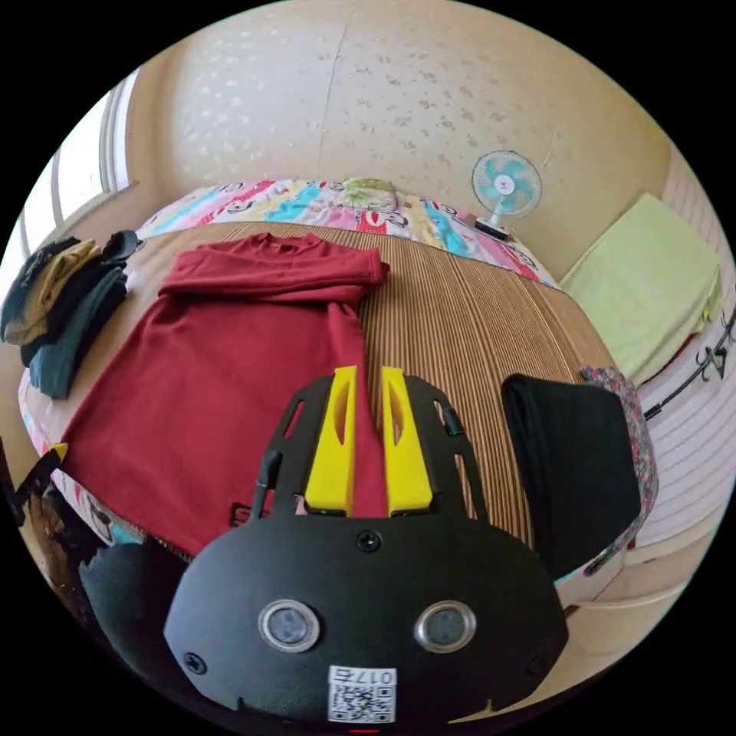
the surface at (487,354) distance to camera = 49.5 cm.
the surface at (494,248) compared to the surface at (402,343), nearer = The surface at (402,343).
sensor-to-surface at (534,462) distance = 31.9 cm.
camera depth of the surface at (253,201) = 93.0 cm.
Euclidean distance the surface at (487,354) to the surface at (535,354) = 21.2 cm.
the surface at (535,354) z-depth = 53.5 cm.
